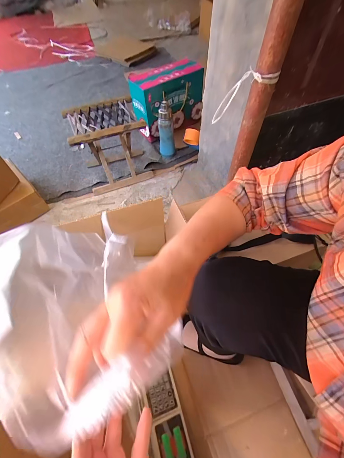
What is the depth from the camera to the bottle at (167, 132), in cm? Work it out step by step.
Edge pixels: (164, 99), (168, 158)
Real size across the line of sight ~ 26.5 cm
Apparent size = sqrt((168 - 164)**2 + (158 - 99)**2) = 59 px
Focal length ~ 220 px
Depth = focal length * real size / apparent size = 220 * 26.5 / 59 = 98.8 cm
